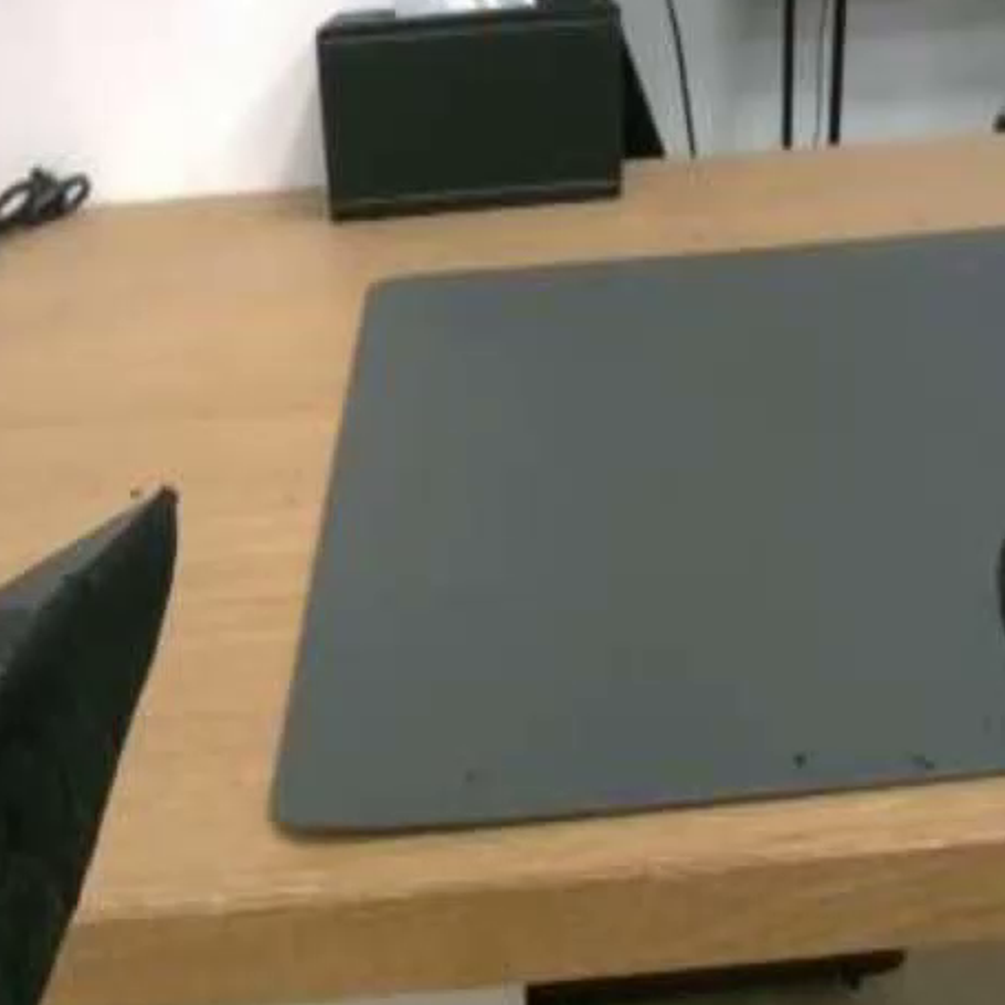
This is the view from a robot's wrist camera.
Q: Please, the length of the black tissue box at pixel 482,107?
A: about 19.7 cm
